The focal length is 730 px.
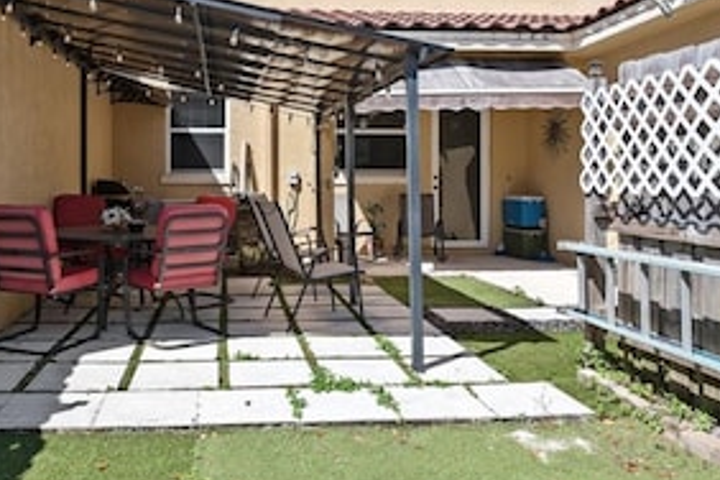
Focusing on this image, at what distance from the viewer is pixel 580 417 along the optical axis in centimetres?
589

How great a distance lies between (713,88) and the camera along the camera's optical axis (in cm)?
531

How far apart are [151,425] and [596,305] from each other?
4.14 m

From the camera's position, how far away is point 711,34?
11.0m

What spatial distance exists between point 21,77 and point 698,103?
7381 millimetres

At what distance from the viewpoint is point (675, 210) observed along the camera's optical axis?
595cm

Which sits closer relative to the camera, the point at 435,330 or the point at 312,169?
the point at 435,330

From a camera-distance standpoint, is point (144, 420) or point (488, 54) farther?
point (488, 54)

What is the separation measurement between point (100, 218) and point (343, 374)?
4982 millimetres

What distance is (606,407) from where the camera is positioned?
6.09 m

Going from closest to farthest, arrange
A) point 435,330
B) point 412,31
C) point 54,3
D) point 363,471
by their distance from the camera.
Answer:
point 363,471 → point 54,3 → point 435,330 → point 412,31

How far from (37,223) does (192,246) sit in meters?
1.61

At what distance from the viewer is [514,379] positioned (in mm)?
6843

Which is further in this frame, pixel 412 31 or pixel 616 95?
pixel 412 31

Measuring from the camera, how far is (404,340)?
814 cm

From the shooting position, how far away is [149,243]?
8.90m

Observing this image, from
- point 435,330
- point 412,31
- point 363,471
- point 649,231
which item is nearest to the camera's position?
point 363,471

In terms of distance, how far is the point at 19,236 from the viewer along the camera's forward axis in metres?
6.85

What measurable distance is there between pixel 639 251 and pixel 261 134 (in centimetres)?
966

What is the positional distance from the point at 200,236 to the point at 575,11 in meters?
11.2

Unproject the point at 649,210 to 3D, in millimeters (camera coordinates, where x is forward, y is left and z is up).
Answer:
(6259, -2314, 258)

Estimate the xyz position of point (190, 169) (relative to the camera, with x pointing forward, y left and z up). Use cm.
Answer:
(1483, 359, 148)

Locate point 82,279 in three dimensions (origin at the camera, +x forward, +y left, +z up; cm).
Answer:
(750, 298, -42)
